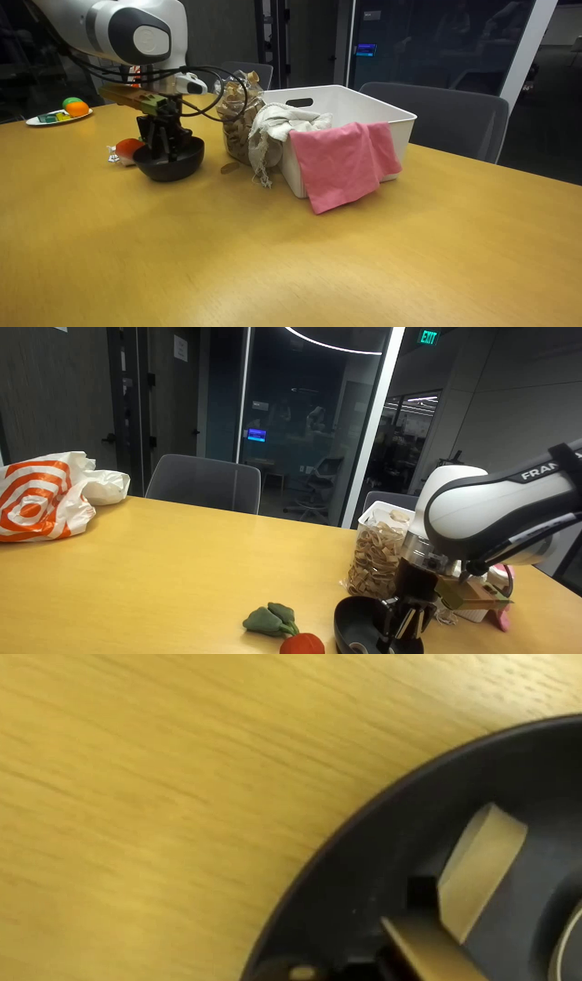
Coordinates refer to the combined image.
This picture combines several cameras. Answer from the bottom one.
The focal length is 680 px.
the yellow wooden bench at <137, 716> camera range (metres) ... 0.20
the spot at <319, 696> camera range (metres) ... 0.20
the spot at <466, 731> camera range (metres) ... 0.20
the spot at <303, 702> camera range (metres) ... 0.20
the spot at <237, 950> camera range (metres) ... 0.21
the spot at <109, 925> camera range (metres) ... 0.21
